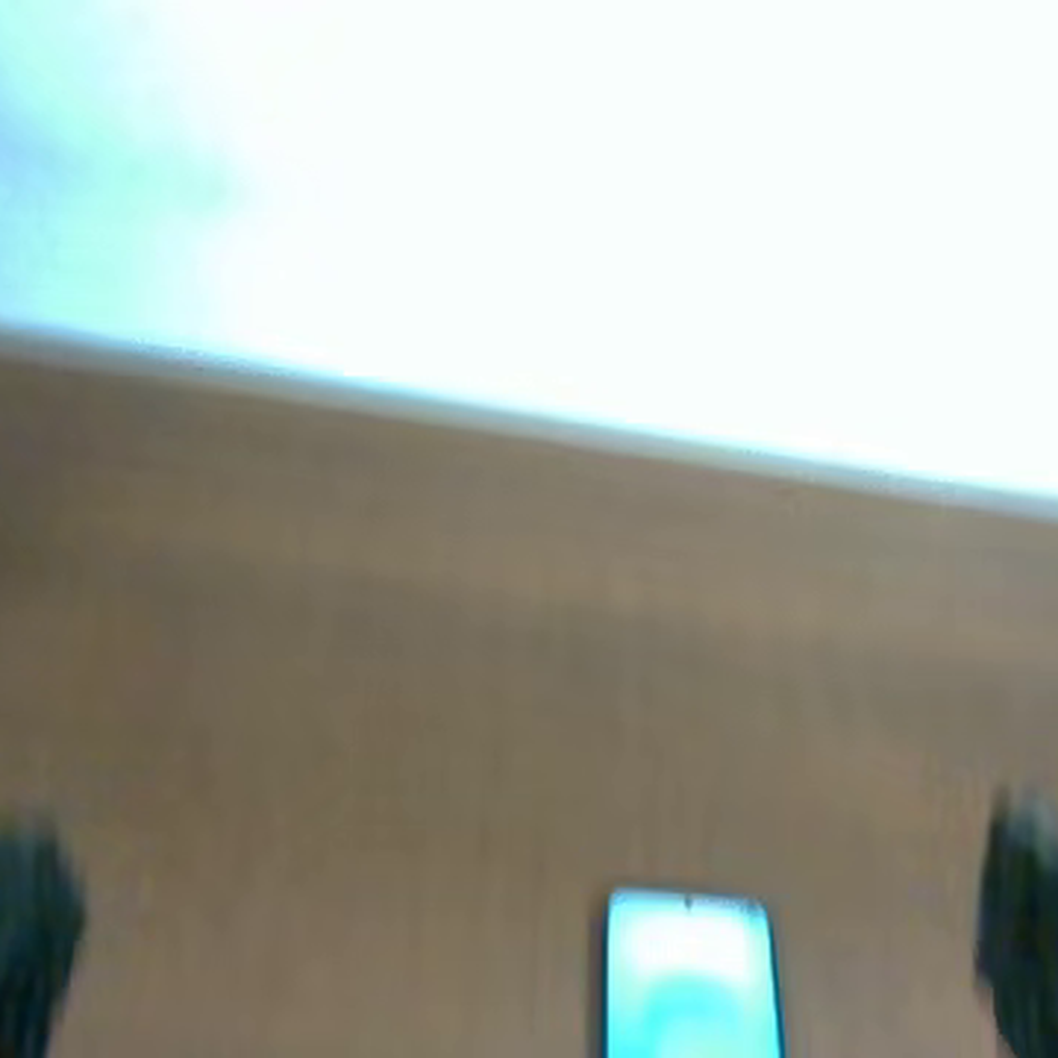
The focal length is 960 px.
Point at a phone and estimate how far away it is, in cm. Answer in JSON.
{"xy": [692, 983], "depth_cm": 39.2}
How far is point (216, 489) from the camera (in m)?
0.514
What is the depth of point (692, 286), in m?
0.556
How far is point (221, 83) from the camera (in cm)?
47.8
